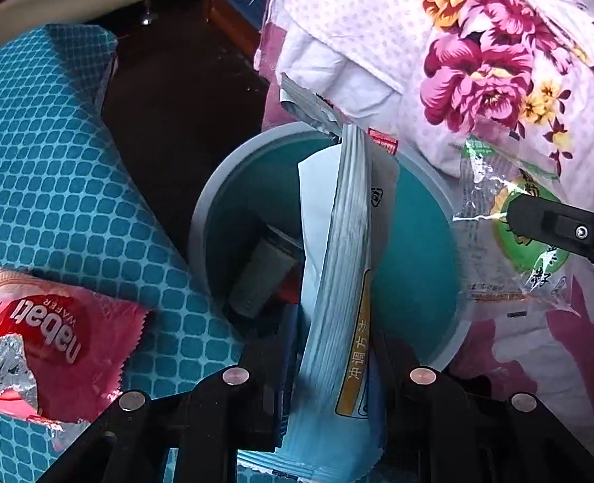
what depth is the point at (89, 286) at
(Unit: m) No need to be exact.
About 0.15 m.

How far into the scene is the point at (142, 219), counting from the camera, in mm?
About 173 mm.

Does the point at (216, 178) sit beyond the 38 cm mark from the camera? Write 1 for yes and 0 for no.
0

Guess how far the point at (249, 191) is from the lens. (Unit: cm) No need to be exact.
About 30 cm.

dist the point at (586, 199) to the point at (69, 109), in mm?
About 421 mm.

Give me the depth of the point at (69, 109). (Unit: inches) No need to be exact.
About 7 in.

